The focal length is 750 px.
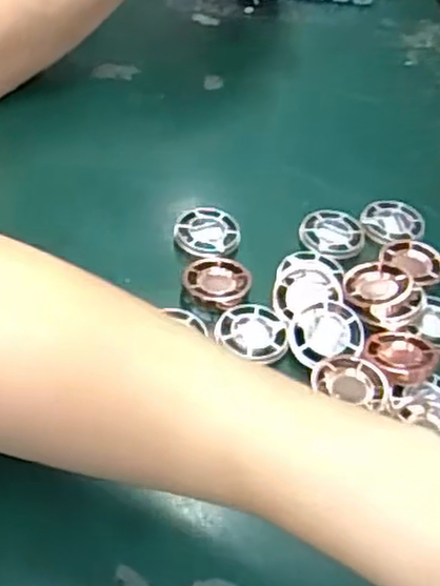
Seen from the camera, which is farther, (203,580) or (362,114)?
(362,114)

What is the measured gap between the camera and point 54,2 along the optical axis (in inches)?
20.61

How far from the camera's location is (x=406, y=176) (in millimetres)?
543

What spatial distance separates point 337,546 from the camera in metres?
0.247

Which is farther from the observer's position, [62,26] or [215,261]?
[62,26]

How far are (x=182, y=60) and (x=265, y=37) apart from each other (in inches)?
3.23

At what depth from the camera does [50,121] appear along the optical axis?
0.546 m

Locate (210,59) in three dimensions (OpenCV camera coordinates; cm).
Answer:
(-0.9, -18.9, 62.5)

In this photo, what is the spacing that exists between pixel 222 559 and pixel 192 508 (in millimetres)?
27

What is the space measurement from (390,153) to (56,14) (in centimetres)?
25.5

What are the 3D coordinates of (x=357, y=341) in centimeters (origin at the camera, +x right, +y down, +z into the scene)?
(7.3, 2.6, 40.2)

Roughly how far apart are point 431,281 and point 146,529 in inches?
9.16

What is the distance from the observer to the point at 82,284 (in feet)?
0.937

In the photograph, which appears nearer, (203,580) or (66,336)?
(66,336)

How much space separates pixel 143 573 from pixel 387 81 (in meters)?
0.460

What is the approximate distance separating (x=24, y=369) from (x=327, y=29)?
511mm

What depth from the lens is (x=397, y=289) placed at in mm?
426

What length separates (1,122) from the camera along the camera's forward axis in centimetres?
53.8

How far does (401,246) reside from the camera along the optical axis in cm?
47.0

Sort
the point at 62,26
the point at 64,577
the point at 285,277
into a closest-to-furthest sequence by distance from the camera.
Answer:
the point at 64,577 → the point at 285,277 → the point at 62,26

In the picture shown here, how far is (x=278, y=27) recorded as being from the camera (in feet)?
2.194

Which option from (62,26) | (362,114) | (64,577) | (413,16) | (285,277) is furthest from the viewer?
(413,16)

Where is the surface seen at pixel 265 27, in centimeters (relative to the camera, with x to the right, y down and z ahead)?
(3.9, -22.8, 66.9)
